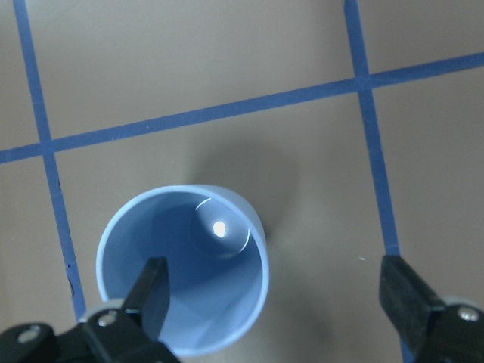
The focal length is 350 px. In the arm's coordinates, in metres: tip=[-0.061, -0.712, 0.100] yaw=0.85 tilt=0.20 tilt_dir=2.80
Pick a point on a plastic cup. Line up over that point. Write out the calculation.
Plastic cup: pixel (204, 227)
Going straight down, the gripper lands at: (277, 229)
Gap right in the picture ≈ -0.054 m
Gap up in the picture ≈ 0.002 m
Picture right, in the arm's axes = (cos(yaw), sin(yaw)) = (cos(0.85), sin(0.85)) = (0.660, 0.751)
Picture up, in the arm's axes = (-sin(yaw), cos(yaw)) = (-0.751, 0.660)
Move = gap right × picture right + gap up × picture up = -0.054 × (0.660, 0.751) + 0.002 × (-0.751, 0.660) = (-0.037, -0.039) m
Target = tip + move = (-0.061, -0.712) + (-0.037, -0.039) = (-0.098, -0.751) m
Length of the move = √((-0.037)² + (-0.039)²) = 0.054 m
Lined up already (within 0.02 m)? 0.054 ≥ 0.02, so no
